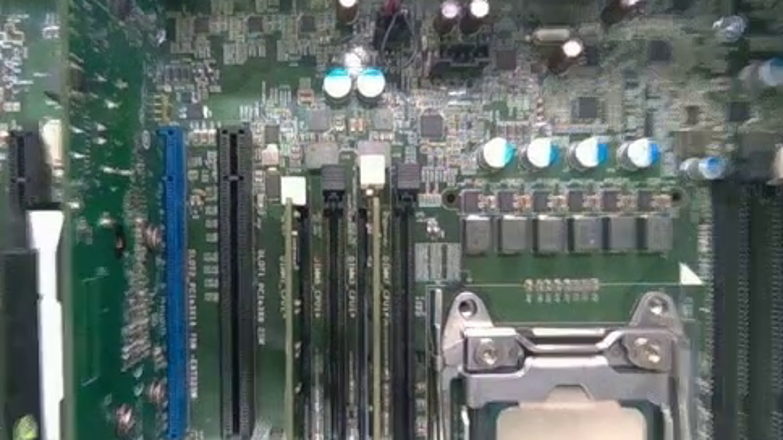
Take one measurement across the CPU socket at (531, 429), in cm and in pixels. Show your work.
Real span ≈ 7.5 cm
Edges: (436, 429), (693, 431)
Span in the image = √((693 - 436)² + (431 - 429)²) = 257 px
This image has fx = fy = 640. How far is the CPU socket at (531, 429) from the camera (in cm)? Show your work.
Distance = focal length · real span / span in the image = 640 · 7.5 / 257 = 18.7 cm
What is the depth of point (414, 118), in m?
0.189
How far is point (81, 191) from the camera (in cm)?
12.5
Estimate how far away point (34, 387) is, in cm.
12.2
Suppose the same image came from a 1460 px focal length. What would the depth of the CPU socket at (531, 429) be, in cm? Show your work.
Distance = focal length · real span / span in the image = 1460 · 7.5 / 257 = 42.6 cm
